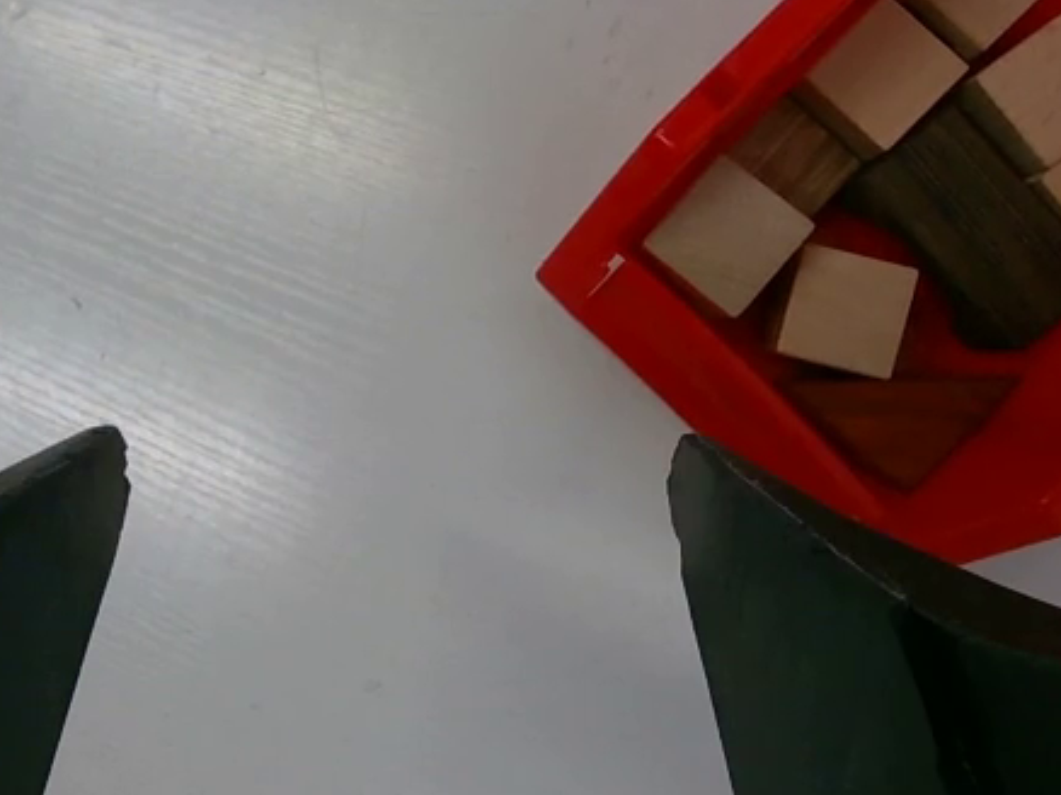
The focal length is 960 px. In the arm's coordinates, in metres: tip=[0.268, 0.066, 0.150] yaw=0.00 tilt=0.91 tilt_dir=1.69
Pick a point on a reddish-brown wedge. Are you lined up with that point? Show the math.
Reddish-brown wedge: at (895, 420)
Going straight down, the gripper lands at: (488, 405)
Error right in the image ≈ 0.109 m
Error up in the image ≈ -0.001 m
Image right, in the arm's axes = (cos(yaw), sin(yaw)) = (cos(0.00), sin(0.00)) = (1.000, 0.000)
Image up, in the arm's axes = (-sin(yaw), cos(yaw)) = (0.000, 1.000)
Move = error right * image right + error up * image up = 0.109 * (1.000, 0.000) + (-0.001) * (0.000, 1.000) = (0.109, -0.001) m
Target = tip + move = (0.268, 0.066) + (0.109, -0.001) = (0.377, 0.065) m
Distance to move = sqrt(0.109^2 + (-0.001)^2) = 0.109 m
Lined up (within 0.02 m)? 0.109 >= 0.02, so no
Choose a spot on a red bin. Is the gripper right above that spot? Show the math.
Red bin: at (773, 340)
Going straight down, the gripper lands at: (488, 405)
Error right in the image ≈ 0.079 m
Error up in the image ≈ 0.020 m
Image right, in the arm's axes = (cos(yaw), sin(yaw)) = (cos(0.00), sin(0.00)) = (1.000, 0.000)
Image up, in the arm's axes = (-sin(yaw), cos(yaw)) = (0.000, 1.000)
Move = error right * image right + error up * image up = 0.079 * (1.000, 0.000) + 0.020 * (0.000, 1.000) = (0.079, 0.020) m
Target = tip + move = (0.268, 0.066) + (0.079, 0.020) = (0.347, 0.086) m
Distance to move = sqrt(0.079^2 + 0.020^2) = 0.081 m
Lined up (within 0.02 m)? 0.081 >= 0.02, so no
